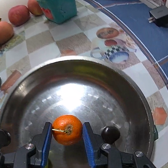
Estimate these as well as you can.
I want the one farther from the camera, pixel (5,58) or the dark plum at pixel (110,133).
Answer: pixel (5,58)
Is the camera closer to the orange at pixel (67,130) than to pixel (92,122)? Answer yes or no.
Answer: yes
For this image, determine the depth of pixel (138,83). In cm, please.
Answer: 18.1cm
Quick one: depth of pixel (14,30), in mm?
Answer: 292mm
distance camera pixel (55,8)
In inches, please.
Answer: 8.6in
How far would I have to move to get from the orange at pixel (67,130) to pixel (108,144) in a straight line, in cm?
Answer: 5.1cm
